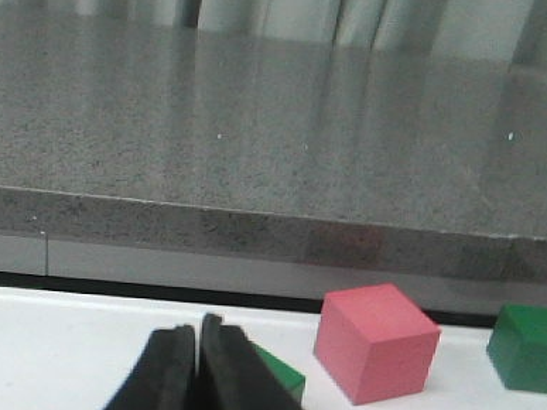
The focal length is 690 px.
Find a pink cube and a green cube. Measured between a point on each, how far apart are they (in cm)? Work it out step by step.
Pink cube: pixel (375, 342), depth: about 47.7 cm
Green cube: pixel (536, 348), depth: about 51.5 cm
Offset in the image plane: about 12.8 cm
Depth offset = 51.5 - 47.7 = 3.8 cm
Distance = sqrt(offset in the image plane^2 + depth offset^2) = sqrt(12.8^2 + 3.8^2) = 13.4 cm
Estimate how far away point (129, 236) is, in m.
0.561
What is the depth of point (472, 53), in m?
1.163
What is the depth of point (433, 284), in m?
0.584
